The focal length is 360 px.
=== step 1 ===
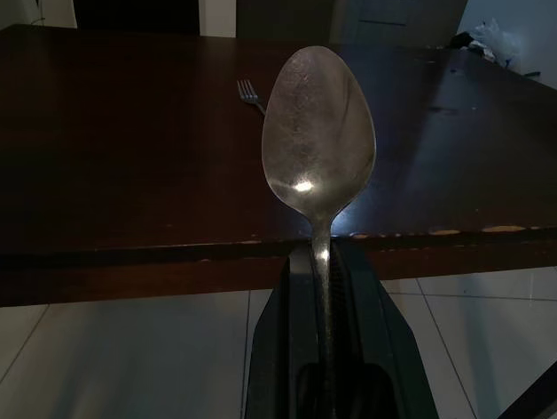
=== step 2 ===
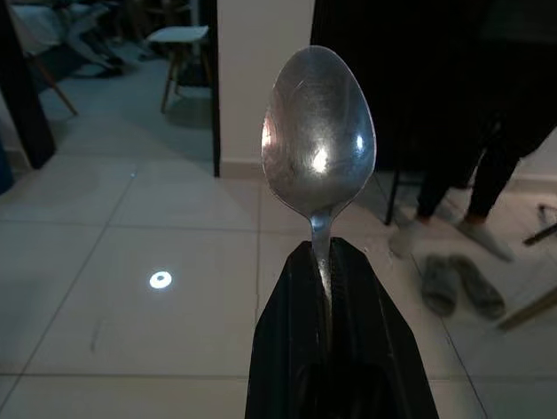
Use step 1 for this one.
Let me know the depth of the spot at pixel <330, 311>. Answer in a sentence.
The z-distance from the camera to the spot at pixel <330, 311> is 8.4 centimetres.
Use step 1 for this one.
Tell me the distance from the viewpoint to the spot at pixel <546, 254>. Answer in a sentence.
The distance between the lens and the spot at pixel <546, 254> is 31.5 centimetres.
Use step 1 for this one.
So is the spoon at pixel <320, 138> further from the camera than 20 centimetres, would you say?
no
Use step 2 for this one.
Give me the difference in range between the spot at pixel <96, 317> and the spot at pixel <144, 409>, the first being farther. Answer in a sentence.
Along the optical axis, the spot at pixel <96, 317> is offset behind the spot at pixel <144, 409> by 13.6 centimetres.
